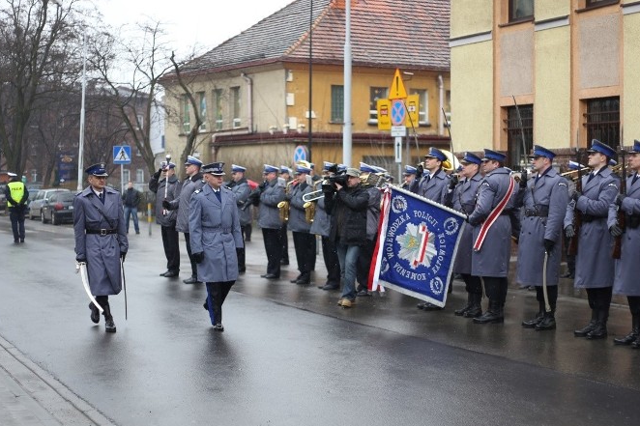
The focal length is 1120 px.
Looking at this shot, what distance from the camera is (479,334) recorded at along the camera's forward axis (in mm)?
11822

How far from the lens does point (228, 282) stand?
12.2 meters

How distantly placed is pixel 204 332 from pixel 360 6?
39.8 meters

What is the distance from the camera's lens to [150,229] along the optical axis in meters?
34.4

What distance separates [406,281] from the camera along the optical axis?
13.8m

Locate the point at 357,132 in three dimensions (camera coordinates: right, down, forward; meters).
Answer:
(1.57, -3.39, 47.29)

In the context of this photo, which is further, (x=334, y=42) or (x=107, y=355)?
(x=334, y=42)

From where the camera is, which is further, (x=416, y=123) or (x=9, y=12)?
(x=9, y=12)

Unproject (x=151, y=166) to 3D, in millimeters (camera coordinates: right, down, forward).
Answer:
(-8236, -2265, 54627)

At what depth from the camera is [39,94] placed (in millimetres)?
61992

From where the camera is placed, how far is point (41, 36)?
196 ft

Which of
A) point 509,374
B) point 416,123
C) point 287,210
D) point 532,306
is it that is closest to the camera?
point 509,374

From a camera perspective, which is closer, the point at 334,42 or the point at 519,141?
the point at 519,141

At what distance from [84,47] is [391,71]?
56.8 feet

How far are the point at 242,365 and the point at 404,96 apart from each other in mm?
14140

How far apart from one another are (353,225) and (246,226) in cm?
848

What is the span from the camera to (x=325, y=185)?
14.3 m

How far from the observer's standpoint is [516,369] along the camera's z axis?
31.9ft

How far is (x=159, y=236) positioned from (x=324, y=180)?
18.6 m

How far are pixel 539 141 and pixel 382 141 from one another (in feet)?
86.2

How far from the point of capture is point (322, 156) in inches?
1837

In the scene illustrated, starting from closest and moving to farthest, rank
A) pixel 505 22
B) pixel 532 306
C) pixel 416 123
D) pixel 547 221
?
pixel 547 221 < pixel 532 306 < pixel 505 22 < pixel 416 123

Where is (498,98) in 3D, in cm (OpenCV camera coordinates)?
(347, -224, 2175)
